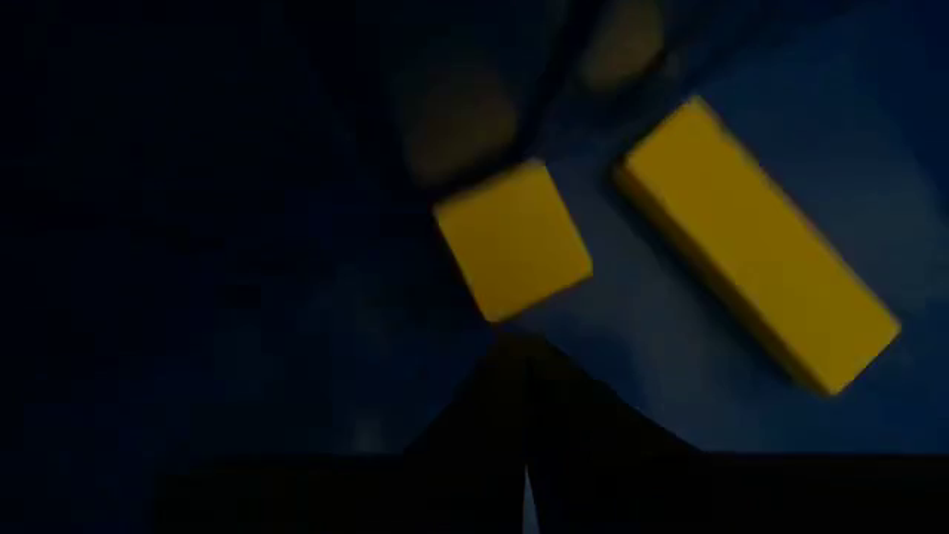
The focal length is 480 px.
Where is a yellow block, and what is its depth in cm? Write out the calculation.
Location: (690, 177)
Endpoints: (652, 133), (865, 367)
Span in the image = √((865 - 652)² + (367 - 133)²) = 316 px
Physical span ≈ 8.5 cm
Depth = focal length · physical span / span in the image = 480 · 8.5 / 316 = 12.9 cm
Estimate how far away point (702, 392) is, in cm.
13.7
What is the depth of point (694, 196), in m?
0.132
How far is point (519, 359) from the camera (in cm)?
9.0
